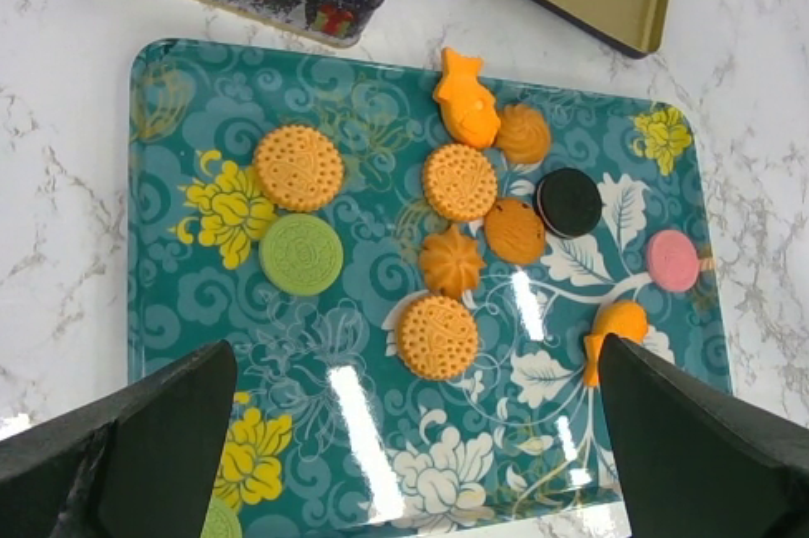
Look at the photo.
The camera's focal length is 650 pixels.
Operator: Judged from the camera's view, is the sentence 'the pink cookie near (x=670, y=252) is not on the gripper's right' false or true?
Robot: False
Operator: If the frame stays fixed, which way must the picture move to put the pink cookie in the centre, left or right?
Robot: Left
